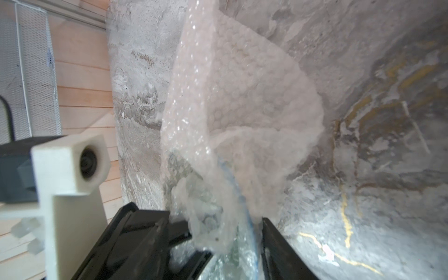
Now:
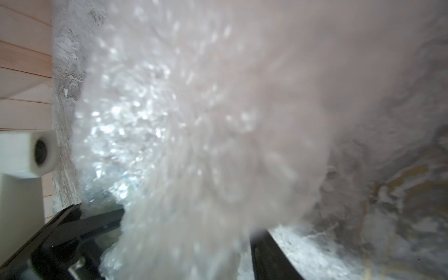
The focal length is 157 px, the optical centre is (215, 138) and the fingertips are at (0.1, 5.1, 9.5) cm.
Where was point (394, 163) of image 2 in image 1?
[347, 101]
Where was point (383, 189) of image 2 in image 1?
[343, 125]
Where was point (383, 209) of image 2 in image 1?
[346, 141]
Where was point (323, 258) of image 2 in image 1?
[309, 193]
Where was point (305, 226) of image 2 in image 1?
[293, 171]
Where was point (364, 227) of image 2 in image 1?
[335, 159]
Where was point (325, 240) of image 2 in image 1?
[309, 178]
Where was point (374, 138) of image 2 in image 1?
[329, 86]
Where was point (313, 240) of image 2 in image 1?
[300, 180]
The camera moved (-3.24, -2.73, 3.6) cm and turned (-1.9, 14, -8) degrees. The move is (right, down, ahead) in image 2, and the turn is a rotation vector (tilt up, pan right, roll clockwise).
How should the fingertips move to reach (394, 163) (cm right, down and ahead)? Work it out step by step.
Same point in image 1: (347, 101)
Lens distortion: small
With the camera's turn undone = (347, 101) rotated by (1.9, -14, 8) degrees = (296, 115)
Disparity in x = 296 - 394 = -98 px
Pixels from centre = 296 - 215 = 81 px
Depth = (focal length · move right - pixels from centre · move ahead) / disparity = (157 · (-3.24) - 81 · 3.6) / (-98) = (-508.68 - 291.6) / (-98) = -800.28 / (-98) = 8.2 cm
Right of the camera = (x - centre x) · depth / focal length = (394 - 215) · 8.2 / 157 = 9.3 cm
Down from the camera = (y - centre y) · depth / focal length = (163 - 138) · 8.2 / 157 = 1.3 cm
Offset = (right, down, depth) - fingertips = (9.3, 1.3, 8.2) - (0.1, 5.1, 9.5) = (9.2, -3.8, -1.3) cm
Between the fingers? no
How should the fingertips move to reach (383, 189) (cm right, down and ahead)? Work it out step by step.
Same point in image 1: (343, 125)
Lens distortion: small
With the camera's turn undone = (343, 125) rotated by (1.9, -14, 8) degrees = (290, 135)
Disparity in x = 290 - 383 = -93 px
Pixels from centre = 290 - 215 = 75 px
Depth = (focal length · move right - pixels from centre · move ahead) / disparity = (157 · (-3.24) - 75 · 3.6) / (-93) = (-508.68 - 270) / (-93) = -778.68 / (-93) = 8.4 cm
Right of the camera ≈ 9.1 cm
Down from the camera ≈ 2.6 cm
Offset = (right, down, depth) - fingertips = (9.1, 2.6, 8.4) - (0.1, 5.1, 9.5) = (9.0, -2.5, -1.1) cm
Between the fingers? no
